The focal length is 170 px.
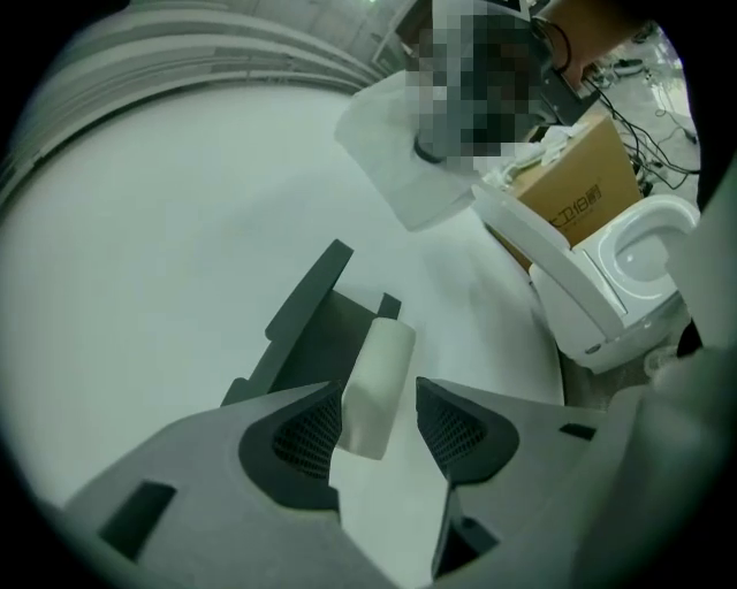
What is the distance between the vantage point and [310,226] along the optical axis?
287 millimetres

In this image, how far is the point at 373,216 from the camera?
0.379 meters

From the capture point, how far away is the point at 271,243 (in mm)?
238

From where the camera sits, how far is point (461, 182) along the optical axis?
108 millimetres

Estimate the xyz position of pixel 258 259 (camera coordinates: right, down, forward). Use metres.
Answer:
(-0.164, -0.051, 0.219)

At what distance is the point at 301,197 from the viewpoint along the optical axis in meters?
0.311

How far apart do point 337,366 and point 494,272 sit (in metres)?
0.599

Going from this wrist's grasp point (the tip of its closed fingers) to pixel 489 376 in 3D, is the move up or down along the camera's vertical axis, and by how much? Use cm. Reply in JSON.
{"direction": "down", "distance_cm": 12.7}

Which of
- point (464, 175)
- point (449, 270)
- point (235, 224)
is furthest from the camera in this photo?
point (449, 270)

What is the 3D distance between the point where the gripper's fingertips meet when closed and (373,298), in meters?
0.176

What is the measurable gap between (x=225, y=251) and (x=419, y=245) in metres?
0.388

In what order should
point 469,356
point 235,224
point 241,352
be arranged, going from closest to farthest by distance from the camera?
point 241,352, point 235,224, point 469,356

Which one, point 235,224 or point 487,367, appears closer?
point 235,224

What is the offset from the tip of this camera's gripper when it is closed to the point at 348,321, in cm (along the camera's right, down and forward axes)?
(-4.3, -1.7, 12.4)

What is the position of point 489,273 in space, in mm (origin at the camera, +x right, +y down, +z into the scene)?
(386, -73, 514)

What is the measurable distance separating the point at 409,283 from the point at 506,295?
0.416 meters

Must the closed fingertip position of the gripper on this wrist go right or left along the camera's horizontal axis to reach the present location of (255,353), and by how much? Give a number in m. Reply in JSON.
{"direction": "left", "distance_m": 0.142}

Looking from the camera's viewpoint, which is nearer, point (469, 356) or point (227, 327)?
point (227, 327)

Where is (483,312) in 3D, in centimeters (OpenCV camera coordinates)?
(28.0, 4.5, 40.2)

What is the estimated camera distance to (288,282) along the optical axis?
0.738 ft

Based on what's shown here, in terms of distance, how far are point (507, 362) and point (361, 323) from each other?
0.403 m

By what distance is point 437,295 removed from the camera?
0.353m

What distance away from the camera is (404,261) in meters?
0.354

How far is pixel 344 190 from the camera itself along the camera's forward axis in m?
0.383

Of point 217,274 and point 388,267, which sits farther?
point 388,267

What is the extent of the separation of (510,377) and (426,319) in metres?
0.299

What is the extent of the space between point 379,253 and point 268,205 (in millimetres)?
228
